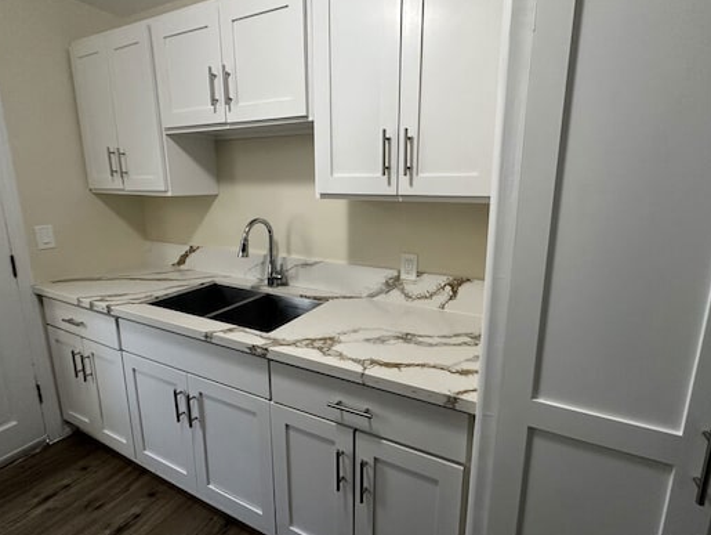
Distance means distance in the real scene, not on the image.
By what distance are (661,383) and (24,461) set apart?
2762 millimetres

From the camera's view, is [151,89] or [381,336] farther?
[151,89]

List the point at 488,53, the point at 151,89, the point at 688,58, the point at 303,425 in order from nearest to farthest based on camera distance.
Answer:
the point at 688,58 < the point at 488,53 < the point at 303,425 < the point at 151,89

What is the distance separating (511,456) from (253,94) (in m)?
1.50

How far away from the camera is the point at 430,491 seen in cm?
106

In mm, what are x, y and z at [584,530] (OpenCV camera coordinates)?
(510, 581, 821)

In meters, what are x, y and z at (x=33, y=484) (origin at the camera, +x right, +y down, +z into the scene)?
(-1.55, 1.04, 1.82)

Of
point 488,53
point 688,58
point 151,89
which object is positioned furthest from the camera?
point 151,89

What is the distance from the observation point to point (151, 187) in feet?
6.12

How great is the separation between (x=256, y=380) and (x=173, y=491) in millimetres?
979

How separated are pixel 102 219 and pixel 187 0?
1.34m

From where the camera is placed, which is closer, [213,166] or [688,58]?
[688,58]

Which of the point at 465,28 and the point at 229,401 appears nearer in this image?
the point at 465,28

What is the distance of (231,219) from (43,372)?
4.24ft

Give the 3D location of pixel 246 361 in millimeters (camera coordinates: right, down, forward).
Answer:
(-378, 324, 1289)

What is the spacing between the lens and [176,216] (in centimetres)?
232

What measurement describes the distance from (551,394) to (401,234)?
0.96m

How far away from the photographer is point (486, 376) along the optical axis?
835 millimetres

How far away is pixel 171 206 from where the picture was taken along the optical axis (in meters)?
2.32

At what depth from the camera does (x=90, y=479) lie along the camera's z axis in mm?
1851

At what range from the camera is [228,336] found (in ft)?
4.19

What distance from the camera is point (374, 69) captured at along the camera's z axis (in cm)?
120

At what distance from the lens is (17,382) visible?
1.94 m
